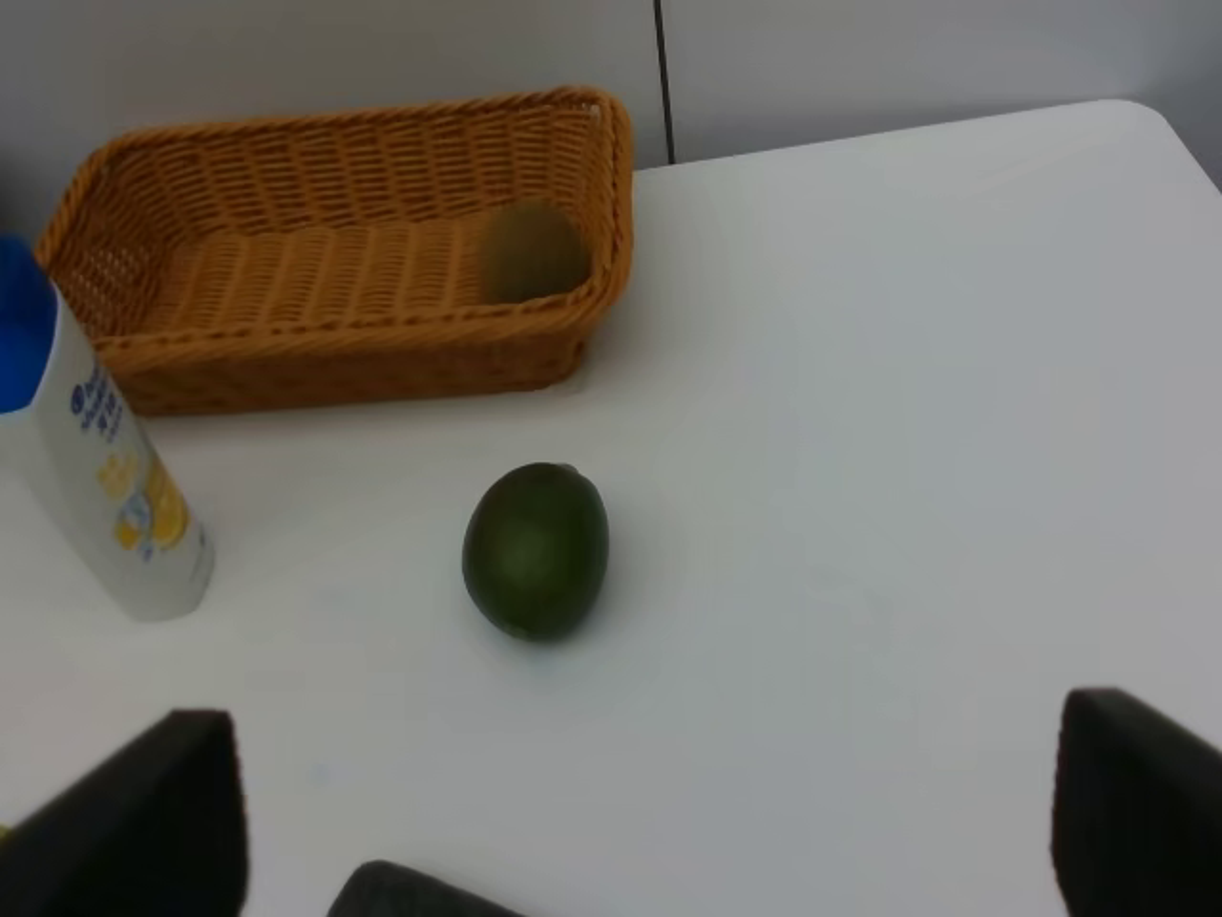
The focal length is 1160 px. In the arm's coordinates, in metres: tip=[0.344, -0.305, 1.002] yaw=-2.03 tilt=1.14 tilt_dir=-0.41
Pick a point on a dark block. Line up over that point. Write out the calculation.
Dark block: at (422, 891)
Going straight down, the gripper lands: below the image
Gap right in the image ≈ -0.083 m
Gap up in the image ≈ 0.097 m
Image right, in the arm's axes = (cos(yaw), sin(yaw)) = (cos(-2.03), sin(-2.03)) = (-0.443, -0.896)
Image up, in the arm's axes = (-sin(yaw), cos(yaw)) = (0.896, -0.443)
Move = gap right · image right + gap up · image up = -0.083 · (-0.443, -0.896) + 0.097 · (0.896, -0.443) = (0.124, 0.031) m
New position = tip + move = (0.344, -0.305) + (0.124, 0.031) = (0.468, -0.274) m
Distance to move = √(0.124² + 0.031²) = 0.128 m
Lined up before moving (within 0.02 m)? 0.128 ≥ 0.02, so no
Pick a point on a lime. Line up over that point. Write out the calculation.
Lime: at (537, 547)
Going straight down, the gripper lands: below the image
Gap right in the image ≈ -0.044 m
Gap up in the image ≈ 0.208 m
Image right, in the arm's axes = (cos(yaw), sin(yaw)) = (cos(-2.03), sin(-2.03)) = (-0.443, -0.896)
Image up, in the arm's axes = (-sin(yaw), cos(yaw)) = (0.896, -0.443)
Move = gap right · image right + gap up · image up = -0.044 · (-0.443, -0.896) + 0.208 · (0.896, -0.443) = (0.206, -0.053) m
New position = tip + move = (0.344, -0.305) + (0.206, -0.053) = (0.550, -0.358) m
Distance to move = √(0.206² + (-0.053)²) = 0.213 m
Lined up before moving (within 0.02 m)? 0.213 ≥ 0.02, so no
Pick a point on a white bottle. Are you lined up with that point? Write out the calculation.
White bottle: at (105, 461)
Going straight down, the gripper lands: below the image
Gap right in the image ≈ -0.194 m
Gap up in the image ≈ 0.228 m
Image right, in the arm's axes = (cos(yaw), sin(yaw)) = (cos(-2.03), sin(-2.03)) = (-0.443, -0.896)
Image up, in the arm's axes = (-sin(yaw), cos(yaw)) = (0.896, -0.443)
Move = gap right · image right + gap up · image up = -0.194 · (-0.443, -0.896) + 0.228 · (0.896, -0.443) = (0.290, 0.073) m
New position = tip + move = (0.344, -0.305) + (0.290, 0.073) = (0.634, -0.232) m
Distance to move = √(0.290² + 0.073²) = 0.299 m
Lined up (within 0.02 m)? 0.299 ≥ 0.02, so no
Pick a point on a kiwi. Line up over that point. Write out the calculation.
Kiwi: at (531, 251)
Going straight down, the gripper lands: below the image
Gap right in the image ≈ -0.049 m
Gap up in the image ≈ 0.371 m
Image right, in the arm's axes = (cos(yaw), sin(yaw)) = (cos(-2.03), sin(-2.03)) = (-0.443, -0.896)
Image up, in the arm's axes = (-sin(yaw), cos(yaw)) = (0.896, -0.443)
Move = gap right · image right + gap up · image up = -0.049 · (-0.443, -0.896) + 0.371 · (0.896, -0.443) = (0.354, -0.120) m
New position = tip + move = (0.344, -0.305) + (0.354, -0.120) = (0.698, -0.425) m
Distance to move = √(0.354² + (-0.120)²) = 0.374 m
Lined up before moving (within 0.02 m)? 0.374 ≥ 0.02, so no
